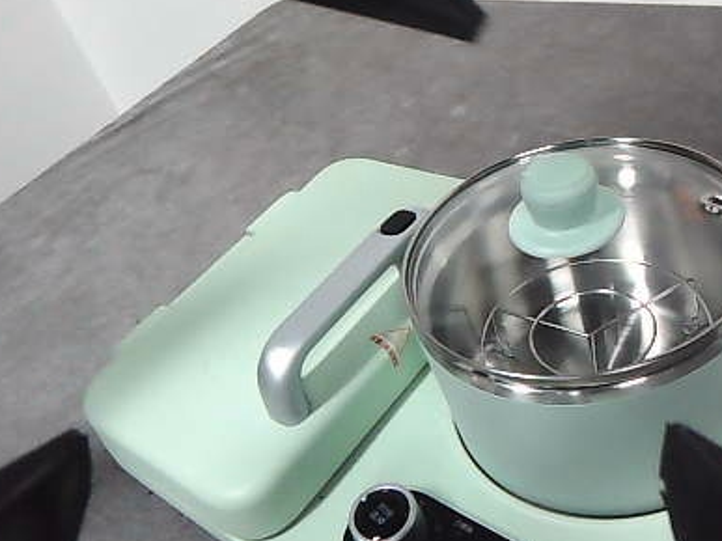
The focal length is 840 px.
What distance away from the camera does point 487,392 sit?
0.342m

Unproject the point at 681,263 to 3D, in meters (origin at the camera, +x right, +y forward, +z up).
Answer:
(0.142, 0.371, 0.003)

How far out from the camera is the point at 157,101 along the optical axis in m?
1.007

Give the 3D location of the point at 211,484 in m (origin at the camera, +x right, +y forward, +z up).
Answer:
(-0.073, 0.416, -0.105)

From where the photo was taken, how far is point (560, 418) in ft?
1.083

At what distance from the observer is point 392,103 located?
0.820m

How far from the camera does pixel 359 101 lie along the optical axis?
0.847 meters

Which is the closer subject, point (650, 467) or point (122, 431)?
point (650, 467)

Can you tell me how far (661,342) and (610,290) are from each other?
36mm

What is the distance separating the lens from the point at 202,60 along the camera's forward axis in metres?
1.063

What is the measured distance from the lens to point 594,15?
0.821 meters

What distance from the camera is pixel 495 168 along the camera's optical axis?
41.9 cm

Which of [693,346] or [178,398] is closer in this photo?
[693,346]

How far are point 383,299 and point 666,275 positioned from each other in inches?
5.81

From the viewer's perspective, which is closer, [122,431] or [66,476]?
[66,476]

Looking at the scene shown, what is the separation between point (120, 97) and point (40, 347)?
1.077 meters

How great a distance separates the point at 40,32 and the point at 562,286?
4.793 ft
